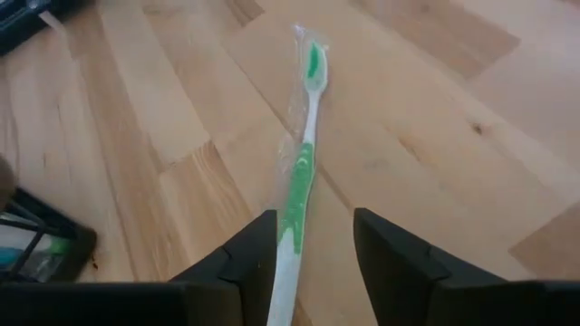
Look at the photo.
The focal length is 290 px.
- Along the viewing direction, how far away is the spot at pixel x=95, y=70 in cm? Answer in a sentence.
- The camera is 27.2cm from the spot at pixel x=95, y=70.
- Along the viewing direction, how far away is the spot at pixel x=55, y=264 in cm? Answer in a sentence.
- The camera is 16.6cm from the spot at pixel x=55, y=264.
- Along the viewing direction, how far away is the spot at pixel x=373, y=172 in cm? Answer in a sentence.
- The camera is 15.3cm from the spot at pixel x=373, y=172.
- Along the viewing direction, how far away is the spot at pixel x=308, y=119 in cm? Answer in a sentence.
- The camera is 17.9cm from the spot at pixel x=308, y=119.
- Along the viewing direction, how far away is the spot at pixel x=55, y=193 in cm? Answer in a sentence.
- The camera is 21.7cm from the spot at pixel x=55, y=193.
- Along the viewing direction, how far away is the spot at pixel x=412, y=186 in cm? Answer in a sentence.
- The camera is 14.4cm from the spot at pixel x=412, y=186.
